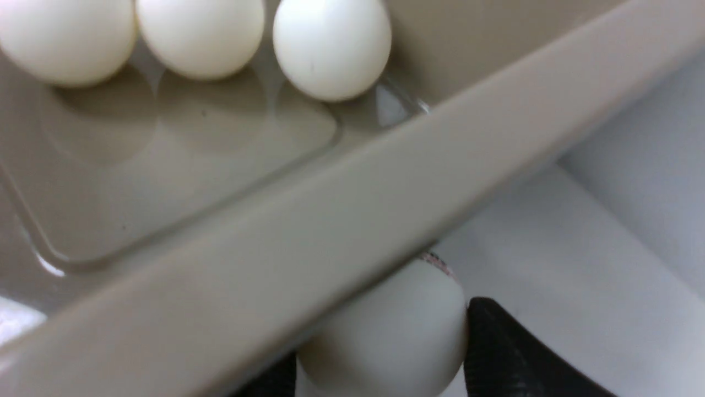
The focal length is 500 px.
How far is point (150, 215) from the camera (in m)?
0.14
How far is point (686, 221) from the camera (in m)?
0.17
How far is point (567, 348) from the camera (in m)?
0.14
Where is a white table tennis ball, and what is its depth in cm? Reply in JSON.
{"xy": [331, 32], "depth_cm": 15.4}
